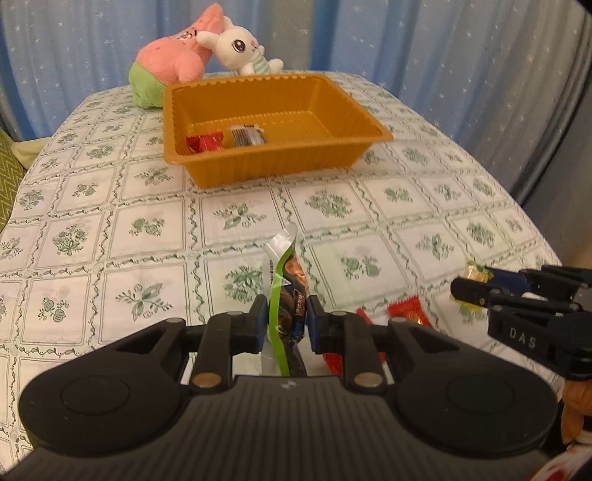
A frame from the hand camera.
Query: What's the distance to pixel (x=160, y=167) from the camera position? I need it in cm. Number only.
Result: 32.5
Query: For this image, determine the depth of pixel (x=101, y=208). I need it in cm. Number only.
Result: 26.9
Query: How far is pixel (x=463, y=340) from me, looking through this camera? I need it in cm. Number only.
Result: 20.7
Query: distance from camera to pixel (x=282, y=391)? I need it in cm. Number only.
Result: 5.7
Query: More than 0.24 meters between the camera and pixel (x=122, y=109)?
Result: Yep
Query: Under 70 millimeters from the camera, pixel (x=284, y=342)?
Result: Nope
